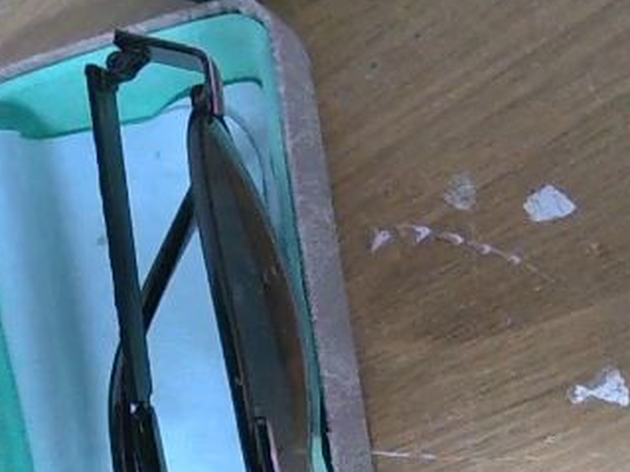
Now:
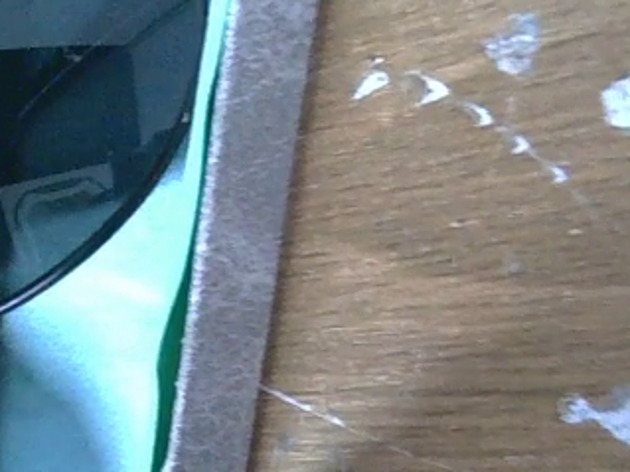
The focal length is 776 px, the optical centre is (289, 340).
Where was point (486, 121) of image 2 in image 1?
[460, 240]
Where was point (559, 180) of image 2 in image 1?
[517, 261]
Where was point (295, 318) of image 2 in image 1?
[379, 399]
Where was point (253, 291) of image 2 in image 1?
[352, 390]
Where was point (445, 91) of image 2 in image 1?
[428, 231]
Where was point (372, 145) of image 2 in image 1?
[393, 275]
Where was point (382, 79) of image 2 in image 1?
[386, 235]
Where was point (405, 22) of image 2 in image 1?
[390, 197]
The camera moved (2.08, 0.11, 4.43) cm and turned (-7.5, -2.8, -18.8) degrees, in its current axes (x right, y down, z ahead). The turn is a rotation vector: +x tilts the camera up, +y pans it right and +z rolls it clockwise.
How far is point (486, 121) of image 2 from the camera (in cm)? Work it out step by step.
Same point in image 1: (460, 240)
Lens distortion: small
Without the rotation = (460, 240) rotated by (7.5, 2.8, 18.8) degrees = (545, 204)
Disparity in y = 204 - 121 = 83 px
Pixels from centre = 204 - 340 = -136 px
Depth = (focal length × move down - pixels from centre × move ahead) / disparity = (776 × 0.11 - (-136) × 4.43) / 83 = (85.36 - (-602.48)) / 83 = 687.84 / 83 = 8.3 cm
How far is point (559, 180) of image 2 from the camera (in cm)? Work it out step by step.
Same point in image 1: (517, 261)
Lens distortion: small
Without the rotation = (517, 261) rotated by (7.5, 2.8, 18.8) degrees = (593, 244)
Disparity in y = 244 - 180 = 64 px
Pixels from centre = 244 - 340 = -96 px
Depth = (focal length × move down - pixels from centre × move ahead) / disparity = (776 × 0.11 - (-96) × 4.43) / 64 = (85.36 - (-425.28)) / 64 = 510.64 / 64 = 8.0 cm
